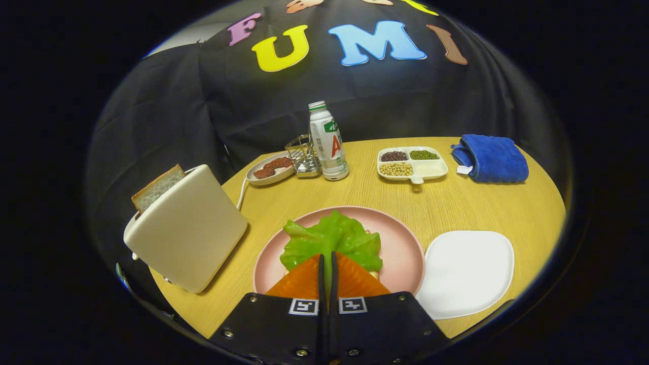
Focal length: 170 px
- With image rows numbered from the top starting at zero, is the row number of the bottle at (328, 141) larger than that of the leafy greens at (332, 238)?
A: yes B: no
- B
- If someone said the bottle at (328, 141) is nearer the camera than the leafy greens at (332, 238), would they be right or wrong?
A: wrong B: right
- A
